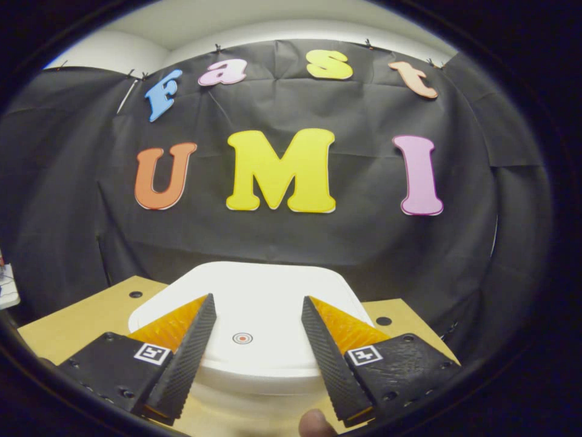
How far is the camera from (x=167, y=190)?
0.632 metres

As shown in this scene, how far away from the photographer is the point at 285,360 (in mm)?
87

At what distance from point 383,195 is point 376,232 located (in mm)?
131

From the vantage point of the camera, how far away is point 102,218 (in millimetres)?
622

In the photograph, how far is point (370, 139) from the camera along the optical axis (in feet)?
1.837

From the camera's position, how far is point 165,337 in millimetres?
66

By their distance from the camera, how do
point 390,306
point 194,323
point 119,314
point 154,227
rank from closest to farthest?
1. point 194,323
2. point 119,314
3. point 390,306
4. point 154,227

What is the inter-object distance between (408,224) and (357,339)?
57.9 centimetres

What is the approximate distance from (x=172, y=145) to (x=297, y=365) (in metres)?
0.857

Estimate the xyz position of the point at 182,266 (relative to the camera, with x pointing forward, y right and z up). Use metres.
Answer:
(0.639, -0.414, -0.211)

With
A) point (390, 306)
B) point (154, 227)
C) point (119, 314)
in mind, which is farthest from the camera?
point (154, 227)

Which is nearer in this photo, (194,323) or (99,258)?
(194,323)

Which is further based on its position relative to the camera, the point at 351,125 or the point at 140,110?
the point at 140,110

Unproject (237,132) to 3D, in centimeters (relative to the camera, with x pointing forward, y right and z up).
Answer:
(60.5, -17.6, 34.7)

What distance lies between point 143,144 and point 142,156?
0.083 m

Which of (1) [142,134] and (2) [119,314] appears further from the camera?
(1) [142,134]

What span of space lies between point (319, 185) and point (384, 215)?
22.9 centimetres

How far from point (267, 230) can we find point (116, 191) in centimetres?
76.5

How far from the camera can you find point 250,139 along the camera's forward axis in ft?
1.973

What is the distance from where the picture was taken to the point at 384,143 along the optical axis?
551mm

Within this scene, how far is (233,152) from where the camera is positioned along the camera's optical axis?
612 millimetres

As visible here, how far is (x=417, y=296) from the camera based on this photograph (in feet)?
1.891

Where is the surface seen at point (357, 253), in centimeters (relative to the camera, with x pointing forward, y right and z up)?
(57.8, 21.2, -12.1)
